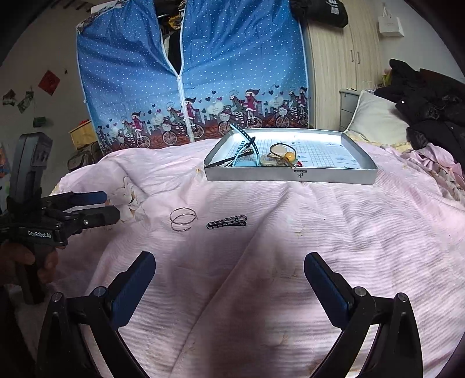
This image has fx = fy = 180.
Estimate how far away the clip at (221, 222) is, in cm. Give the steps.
Physical size ≈ 5.8 cm
Opposite edges: (206, 224), (246, 220)
Size in the image = √((246 − 206)² + (224 − 220)²) = 40 px
Depth = focal length × physical size ÷ size in the image = 180 × 5.8 ÷ 40 = 26.1 cm
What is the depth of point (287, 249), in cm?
19.9
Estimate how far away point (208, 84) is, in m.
0.85
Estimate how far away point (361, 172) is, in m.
0.26
